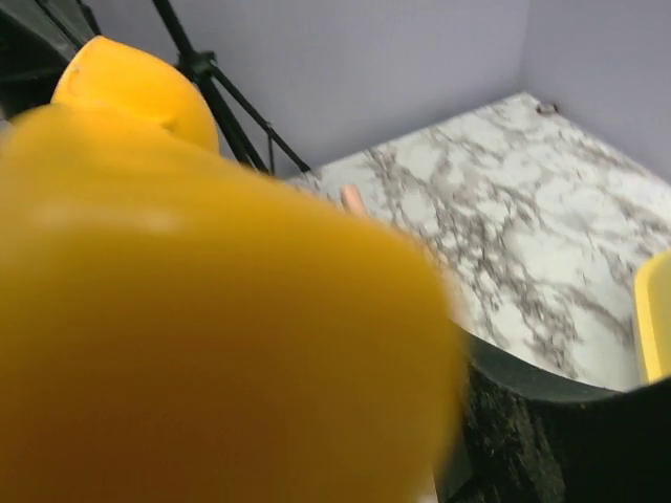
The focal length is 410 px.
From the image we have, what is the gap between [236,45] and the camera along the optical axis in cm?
64.5

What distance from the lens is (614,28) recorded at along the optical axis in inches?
24.87

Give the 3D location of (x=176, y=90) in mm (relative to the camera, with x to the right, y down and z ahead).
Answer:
(-48, -49, 122)

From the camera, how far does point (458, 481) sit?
0.281 ft

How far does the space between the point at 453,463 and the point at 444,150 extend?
755 millimetres

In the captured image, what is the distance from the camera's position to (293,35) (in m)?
0.663

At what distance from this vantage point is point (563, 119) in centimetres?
78.1

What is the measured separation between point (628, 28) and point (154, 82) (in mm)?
753

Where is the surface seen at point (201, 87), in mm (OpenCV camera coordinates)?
(-183, -222, 547)

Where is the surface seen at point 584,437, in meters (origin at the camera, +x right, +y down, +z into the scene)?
(0.028, 0.021, 0.047)

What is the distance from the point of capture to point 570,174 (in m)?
0.684

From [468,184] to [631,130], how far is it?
274 mm

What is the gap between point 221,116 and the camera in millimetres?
576

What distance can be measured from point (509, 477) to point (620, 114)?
803 mm

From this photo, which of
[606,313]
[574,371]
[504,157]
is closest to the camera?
[574,371]

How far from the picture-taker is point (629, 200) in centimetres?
62.5

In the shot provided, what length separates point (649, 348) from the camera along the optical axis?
0.395 metres

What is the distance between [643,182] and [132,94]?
761 mm

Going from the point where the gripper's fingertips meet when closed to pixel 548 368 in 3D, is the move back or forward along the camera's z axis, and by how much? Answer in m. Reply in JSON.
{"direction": "forward", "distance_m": 0.335}

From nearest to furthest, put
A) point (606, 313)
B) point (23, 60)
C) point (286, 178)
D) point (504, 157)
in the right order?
1. point (23, 60)
2. point (606, 313)
3. point (504, 157)
4. point (286, 178)

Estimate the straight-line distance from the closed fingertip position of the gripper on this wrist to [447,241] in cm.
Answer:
51.9

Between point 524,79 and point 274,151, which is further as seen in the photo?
point 524,79

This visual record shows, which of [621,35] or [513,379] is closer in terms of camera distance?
[513,379]

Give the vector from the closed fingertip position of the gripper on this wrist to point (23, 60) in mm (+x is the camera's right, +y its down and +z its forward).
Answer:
(-137, -108, 36)

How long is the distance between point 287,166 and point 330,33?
0.247m

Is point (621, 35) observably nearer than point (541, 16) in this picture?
Yes

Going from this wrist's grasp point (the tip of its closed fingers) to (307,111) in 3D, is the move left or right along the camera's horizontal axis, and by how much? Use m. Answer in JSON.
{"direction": "left", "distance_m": 0.051}
